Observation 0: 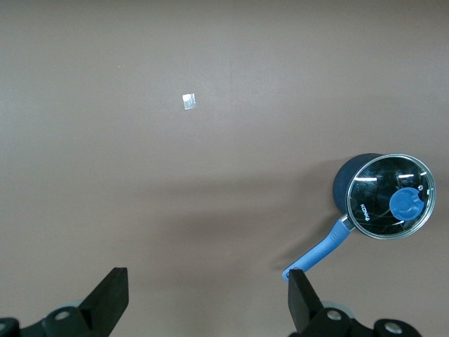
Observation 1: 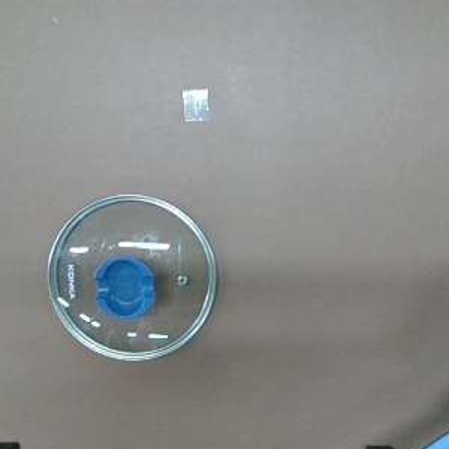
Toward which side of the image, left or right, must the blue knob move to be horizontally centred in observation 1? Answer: Right
